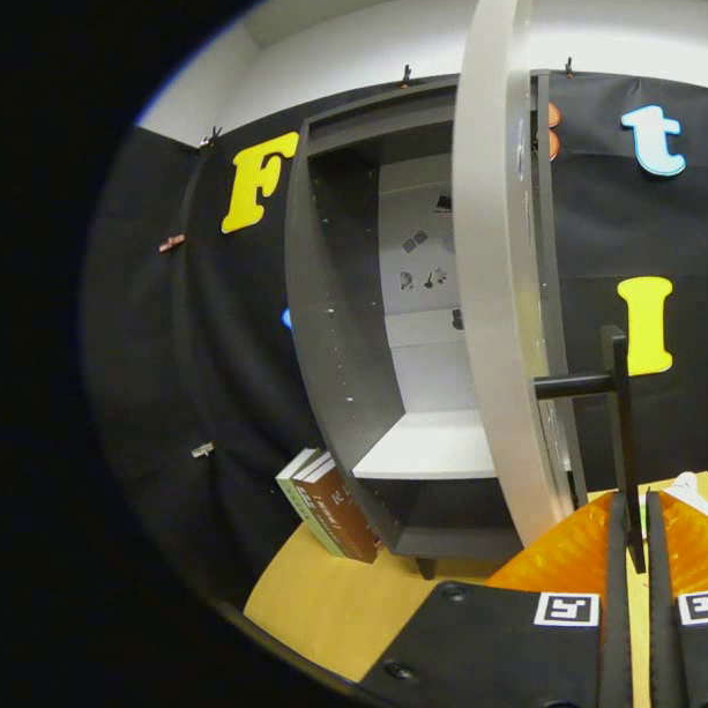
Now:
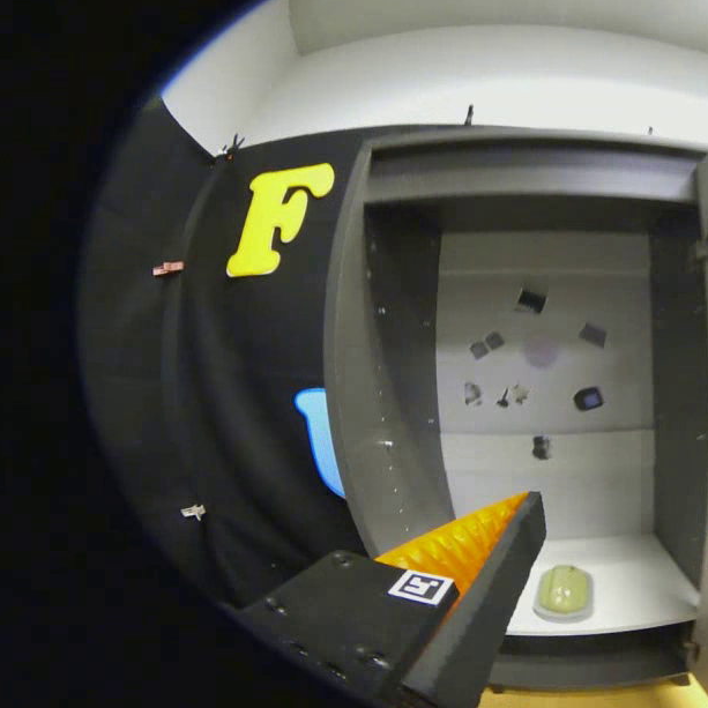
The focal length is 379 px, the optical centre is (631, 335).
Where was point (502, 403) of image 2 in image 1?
[428, 285]
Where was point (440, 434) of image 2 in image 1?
[384, 317]
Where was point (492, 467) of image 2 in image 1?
[423, 339]
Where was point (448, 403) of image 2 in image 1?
[389, 291]
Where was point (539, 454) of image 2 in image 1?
[457, 324]
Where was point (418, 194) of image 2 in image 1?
[348, 145]
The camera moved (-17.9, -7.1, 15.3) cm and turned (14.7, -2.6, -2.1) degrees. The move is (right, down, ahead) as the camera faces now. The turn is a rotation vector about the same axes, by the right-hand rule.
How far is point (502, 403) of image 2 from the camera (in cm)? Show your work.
In image 1: (428, 285)
Lens distortion: too large to triangulate
Depth ≈ 56.2 cm
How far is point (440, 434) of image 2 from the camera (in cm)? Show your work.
In image 1: (384, 317)
Lens distortion: too large to triangulate
Depth ≈ 52.9 cm
